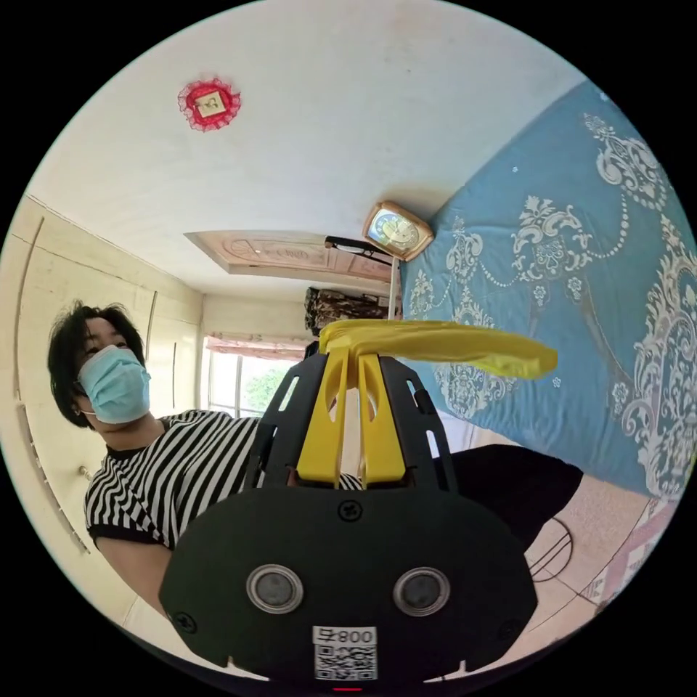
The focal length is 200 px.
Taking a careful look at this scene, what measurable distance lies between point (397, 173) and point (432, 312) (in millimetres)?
750

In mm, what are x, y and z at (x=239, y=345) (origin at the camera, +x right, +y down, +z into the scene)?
(-2067, -153, 3414)

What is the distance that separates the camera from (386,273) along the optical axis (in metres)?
2.25

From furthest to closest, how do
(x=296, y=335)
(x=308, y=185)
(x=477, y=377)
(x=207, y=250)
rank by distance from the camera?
(x=296, y=335) > (x=207, y=250) > (x=308, y=185) > (x=477, y=377)

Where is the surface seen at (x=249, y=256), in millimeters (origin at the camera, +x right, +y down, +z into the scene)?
(-1176, -1123, 2016)

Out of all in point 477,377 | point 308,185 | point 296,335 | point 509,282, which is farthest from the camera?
point 296,335

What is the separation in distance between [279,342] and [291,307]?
0.66 metres

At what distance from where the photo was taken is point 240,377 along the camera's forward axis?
3.65 metres

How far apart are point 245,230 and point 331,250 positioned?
81.4 centimetres

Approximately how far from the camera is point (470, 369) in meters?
0.72

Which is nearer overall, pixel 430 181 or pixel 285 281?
pixel 430 181

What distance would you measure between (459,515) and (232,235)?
214.1 centimetres

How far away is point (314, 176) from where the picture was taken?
797 millimetres

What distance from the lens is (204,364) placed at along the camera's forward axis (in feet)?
11.28

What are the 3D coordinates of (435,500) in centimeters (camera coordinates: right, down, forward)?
(2.4, 4.2, 4.6)

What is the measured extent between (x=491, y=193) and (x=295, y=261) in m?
2.04

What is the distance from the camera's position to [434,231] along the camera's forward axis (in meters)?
1.00

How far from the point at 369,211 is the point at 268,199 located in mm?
633

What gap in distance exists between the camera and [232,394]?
368.6cm

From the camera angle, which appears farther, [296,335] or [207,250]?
[296,335]

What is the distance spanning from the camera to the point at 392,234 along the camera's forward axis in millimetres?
1185

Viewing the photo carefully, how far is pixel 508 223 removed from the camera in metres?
0.49

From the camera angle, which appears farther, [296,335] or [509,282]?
[296,335]
